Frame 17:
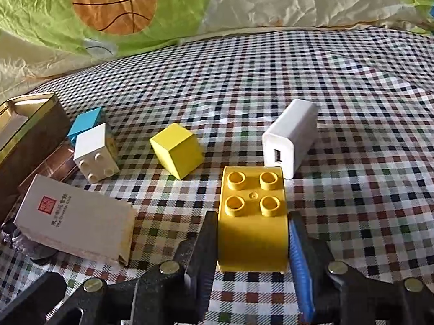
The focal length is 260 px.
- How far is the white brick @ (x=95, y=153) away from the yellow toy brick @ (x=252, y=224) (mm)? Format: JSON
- {"value_mm": 149}
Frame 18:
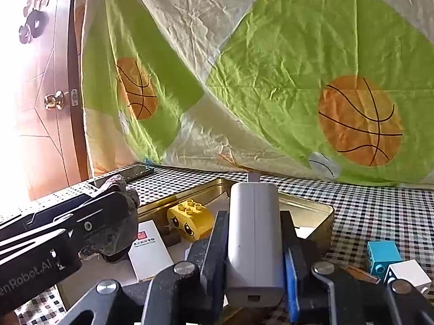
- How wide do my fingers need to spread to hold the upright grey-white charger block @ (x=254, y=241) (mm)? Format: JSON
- {"value_mm": 20}
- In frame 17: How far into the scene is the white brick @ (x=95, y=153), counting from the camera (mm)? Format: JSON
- {"value_mm": 182}
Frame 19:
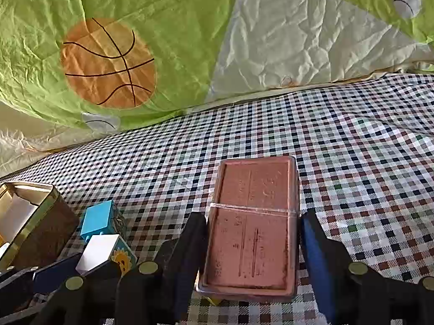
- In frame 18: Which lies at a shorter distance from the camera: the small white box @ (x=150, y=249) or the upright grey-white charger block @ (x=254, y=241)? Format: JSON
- {"value": "upright grey-white charger block"}
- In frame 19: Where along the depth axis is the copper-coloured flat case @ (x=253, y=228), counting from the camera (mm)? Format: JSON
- {"value_mm": 112}
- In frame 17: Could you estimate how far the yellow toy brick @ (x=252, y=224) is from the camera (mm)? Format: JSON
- {"value_mm": 109}
